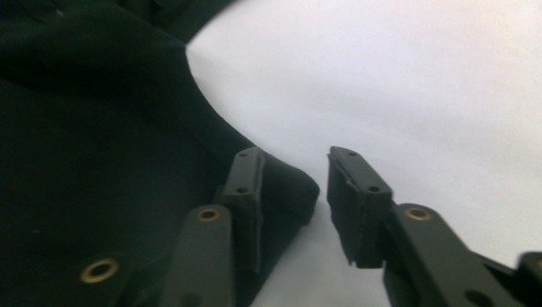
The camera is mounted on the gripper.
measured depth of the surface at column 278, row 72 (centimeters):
16.8
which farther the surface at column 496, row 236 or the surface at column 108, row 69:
surface at column 108, row 69
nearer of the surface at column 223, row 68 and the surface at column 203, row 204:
surface at column 203, row 204
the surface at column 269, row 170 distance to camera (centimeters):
11.1
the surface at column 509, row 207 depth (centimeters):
12.3
